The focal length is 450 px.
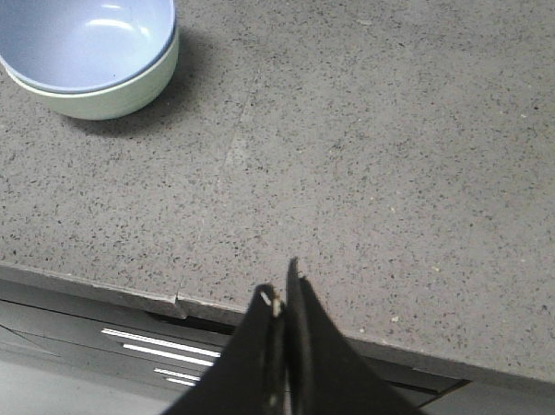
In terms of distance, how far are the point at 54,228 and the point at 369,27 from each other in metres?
0.314

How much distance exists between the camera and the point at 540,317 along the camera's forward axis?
273 mm

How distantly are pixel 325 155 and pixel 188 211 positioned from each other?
11.0 centimetres

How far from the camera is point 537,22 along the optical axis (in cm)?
40.0

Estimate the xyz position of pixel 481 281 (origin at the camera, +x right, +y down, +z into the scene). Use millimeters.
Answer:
(128, 46, 286)

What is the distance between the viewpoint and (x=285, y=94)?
1.229ft

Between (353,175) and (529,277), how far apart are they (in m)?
0.131

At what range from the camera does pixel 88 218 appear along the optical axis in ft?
1.068

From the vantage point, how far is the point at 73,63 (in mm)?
389

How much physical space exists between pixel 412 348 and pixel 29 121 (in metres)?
0.342

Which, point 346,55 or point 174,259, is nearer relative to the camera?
point 174,259

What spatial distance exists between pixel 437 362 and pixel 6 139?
0.359 meters

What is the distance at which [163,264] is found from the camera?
0.304 metres

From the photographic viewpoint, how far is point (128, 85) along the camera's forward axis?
31.9 centimetres

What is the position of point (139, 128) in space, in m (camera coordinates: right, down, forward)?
(-0.111, -0.064, 0.365)

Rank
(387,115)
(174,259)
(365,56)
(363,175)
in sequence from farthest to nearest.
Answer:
1. (365,56)
2. (387,115)
3. (363,175)
4. (174,259)

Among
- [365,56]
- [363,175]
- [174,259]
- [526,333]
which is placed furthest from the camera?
[365,56]

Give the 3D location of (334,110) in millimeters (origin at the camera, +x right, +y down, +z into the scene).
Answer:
(46, -78, 362)

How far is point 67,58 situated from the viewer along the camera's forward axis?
38.8 centimetres

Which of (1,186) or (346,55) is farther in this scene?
(346,55)

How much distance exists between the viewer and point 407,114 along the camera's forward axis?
35.6 cm

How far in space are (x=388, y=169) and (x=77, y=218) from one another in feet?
0.745
